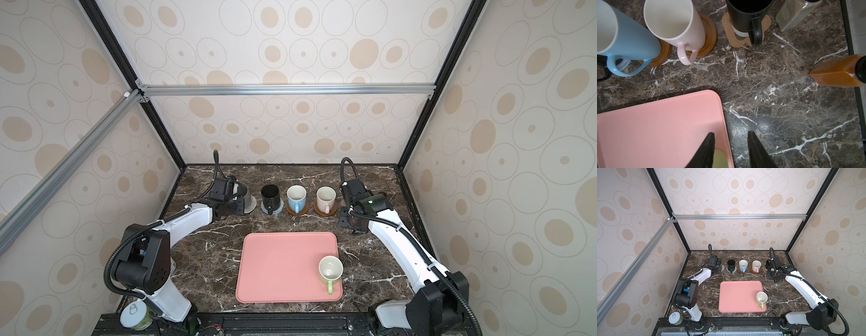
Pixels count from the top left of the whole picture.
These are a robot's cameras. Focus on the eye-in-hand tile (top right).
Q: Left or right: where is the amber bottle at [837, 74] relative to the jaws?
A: right
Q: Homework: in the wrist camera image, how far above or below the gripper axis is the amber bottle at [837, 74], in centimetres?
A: up by 2.1
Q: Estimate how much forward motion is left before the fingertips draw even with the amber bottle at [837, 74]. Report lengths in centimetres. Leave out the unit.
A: 10.6
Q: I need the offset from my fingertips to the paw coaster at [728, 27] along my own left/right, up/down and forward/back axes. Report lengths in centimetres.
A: left by 0.4, up by 9.8 and forward by 22.2
